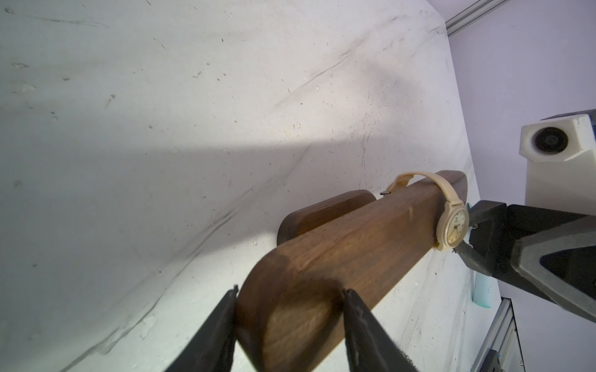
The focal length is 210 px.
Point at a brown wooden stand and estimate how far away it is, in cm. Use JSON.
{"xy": [357, 251], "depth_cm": 10.0}
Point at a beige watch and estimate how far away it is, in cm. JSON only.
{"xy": [454, 221], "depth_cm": 16.1}
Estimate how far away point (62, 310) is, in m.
0.101
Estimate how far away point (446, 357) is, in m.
0.316
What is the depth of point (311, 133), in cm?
21.5
